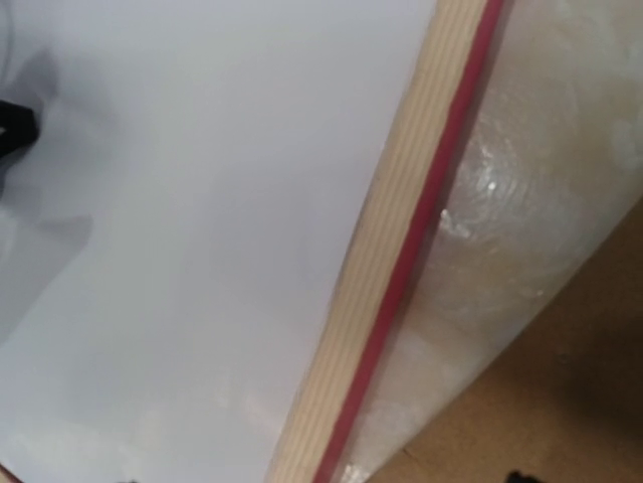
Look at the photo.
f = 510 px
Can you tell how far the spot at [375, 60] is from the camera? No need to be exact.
165 mm or so.

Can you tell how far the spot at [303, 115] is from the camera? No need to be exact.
177 mm or so.

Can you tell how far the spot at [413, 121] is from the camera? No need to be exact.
145 mm or so.

